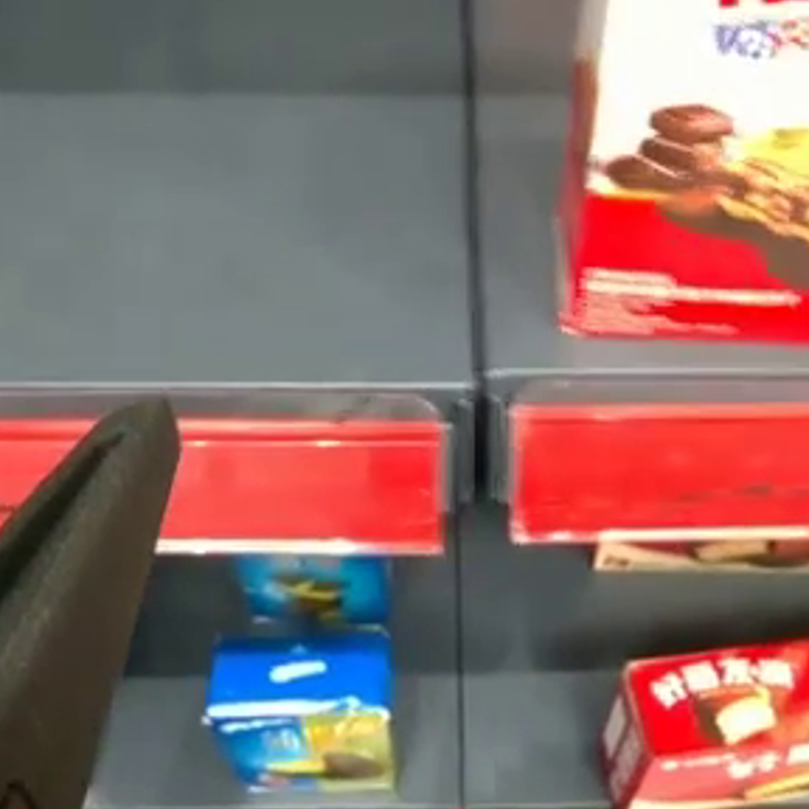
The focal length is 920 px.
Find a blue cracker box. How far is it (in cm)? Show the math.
Pixel: (301, 692)
Endpoints: (206, 717), (388, 708)
Apparent span = sqrt((388 - 206)^2 + (717 - 708)^2) = 182 px
Physical span: about 9.9 cm
Depth = focal length * physical span / apparent span = 920 * 9.9 / 182 = 50.0 cm
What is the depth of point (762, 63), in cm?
18.9
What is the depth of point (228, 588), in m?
0.656
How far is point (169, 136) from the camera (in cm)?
32.2
